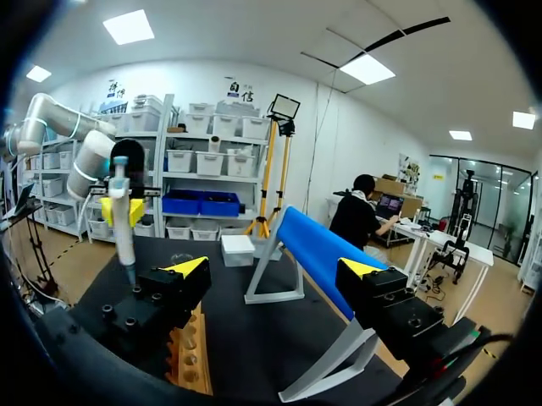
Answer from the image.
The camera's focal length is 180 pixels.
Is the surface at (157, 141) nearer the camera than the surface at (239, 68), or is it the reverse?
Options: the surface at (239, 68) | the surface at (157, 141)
the surface at (157, 141)

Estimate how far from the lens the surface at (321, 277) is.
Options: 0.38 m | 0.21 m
0.21 m

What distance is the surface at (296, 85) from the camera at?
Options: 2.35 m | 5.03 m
2.35 m

